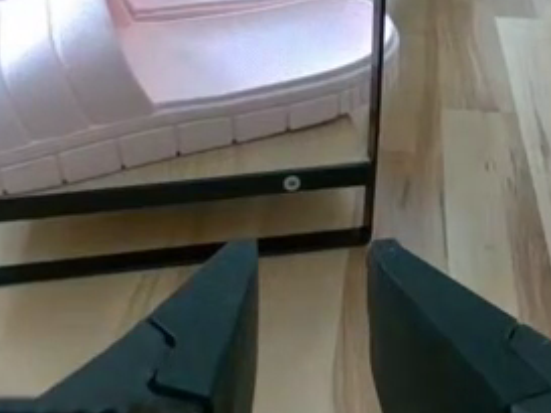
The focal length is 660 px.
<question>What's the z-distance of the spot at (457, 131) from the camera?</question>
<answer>374mm</answer>
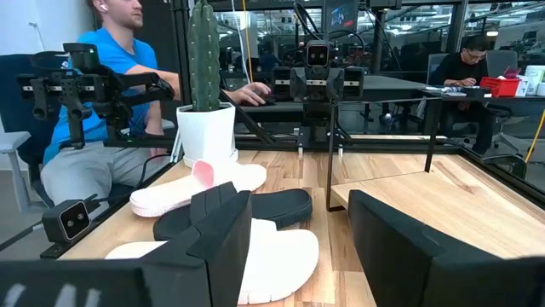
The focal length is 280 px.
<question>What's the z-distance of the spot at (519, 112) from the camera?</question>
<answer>2994mm</answer>
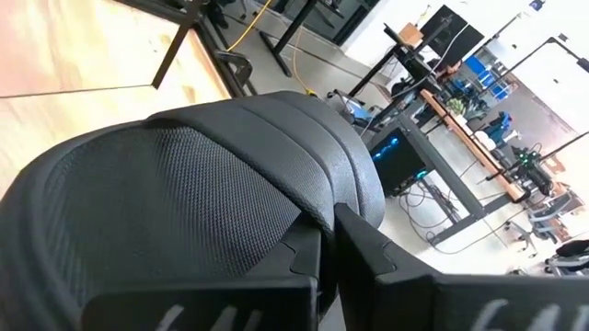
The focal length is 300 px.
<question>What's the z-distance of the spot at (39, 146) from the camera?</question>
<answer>229mm</answer>
